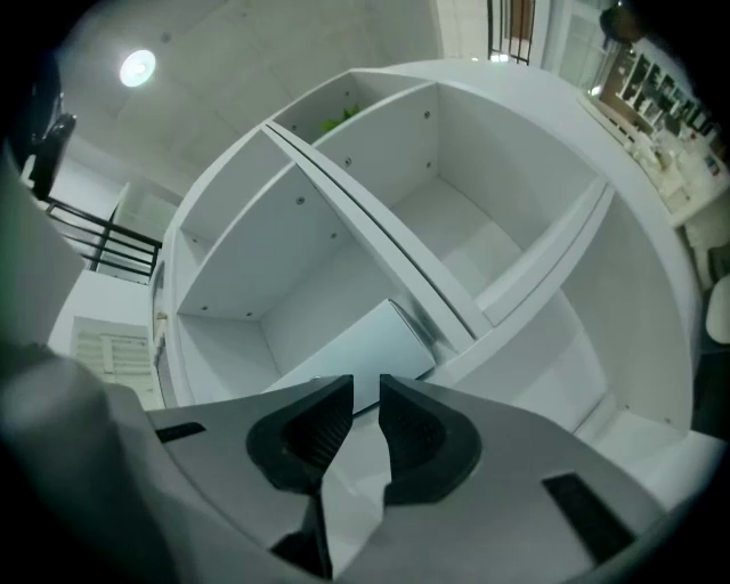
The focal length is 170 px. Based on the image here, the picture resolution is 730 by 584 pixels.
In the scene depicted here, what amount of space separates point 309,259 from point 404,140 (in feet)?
1.064

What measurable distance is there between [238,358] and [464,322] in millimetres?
455

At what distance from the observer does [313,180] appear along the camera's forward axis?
0.197m

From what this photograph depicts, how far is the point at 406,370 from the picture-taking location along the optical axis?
0.366 feet

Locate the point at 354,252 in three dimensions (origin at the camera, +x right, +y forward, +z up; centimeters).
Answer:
(-3.2, 41.4, 9.3)

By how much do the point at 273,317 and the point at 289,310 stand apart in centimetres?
6.3

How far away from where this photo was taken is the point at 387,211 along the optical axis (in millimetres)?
148

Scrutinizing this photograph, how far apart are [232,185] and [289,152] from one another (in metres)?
0.325

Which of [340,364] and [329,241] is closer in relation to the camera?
[340,364]

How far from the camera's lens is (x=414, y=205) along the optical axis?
0.396 meters

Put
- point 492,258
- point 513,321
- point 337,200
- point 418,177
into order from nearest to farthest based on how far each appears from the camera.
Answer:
point 513,321 → point 337,200 → point 492,258 → point 418,177

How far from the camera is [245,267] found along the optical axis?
300mm

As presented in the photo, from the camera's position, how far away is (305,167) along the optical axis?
198 mm

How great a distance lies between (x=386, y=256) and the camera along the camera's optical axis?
140 millimetres

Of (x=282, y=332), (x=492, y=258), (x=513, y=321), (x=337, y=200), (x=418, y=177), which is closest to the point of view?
(x=513, y=321)

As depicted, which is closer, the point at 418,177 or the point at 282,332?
the point at 418,177

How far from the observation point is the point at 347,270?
41.1 centimetres

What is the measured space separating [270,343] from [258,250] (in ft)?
0.922

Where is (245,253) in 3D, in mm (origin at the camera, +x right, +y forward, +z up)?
(-224, 277, 69)

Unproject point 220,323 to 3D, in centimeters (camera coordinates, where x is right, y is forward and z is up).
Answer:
(-36.1, 34.7, -8.0)

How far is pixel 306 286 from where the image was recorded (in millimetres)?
437

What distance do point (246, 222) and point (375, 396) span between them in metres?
0.299

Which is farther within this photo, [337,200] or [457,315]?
[337,200]
